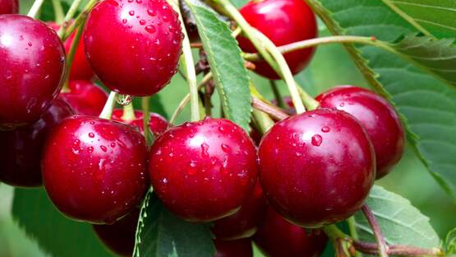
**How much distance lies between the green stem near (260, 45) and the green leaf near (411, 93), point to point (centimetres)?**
Roughly 6.0 cm in a straight line.

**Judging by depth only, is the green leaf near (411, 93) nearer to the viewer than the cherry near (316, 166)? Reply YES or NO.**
NO

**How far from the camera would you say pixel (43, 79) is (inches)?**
9.1 in or so.

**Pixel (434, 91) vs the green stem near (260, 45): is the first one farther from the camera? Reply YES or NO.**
YES

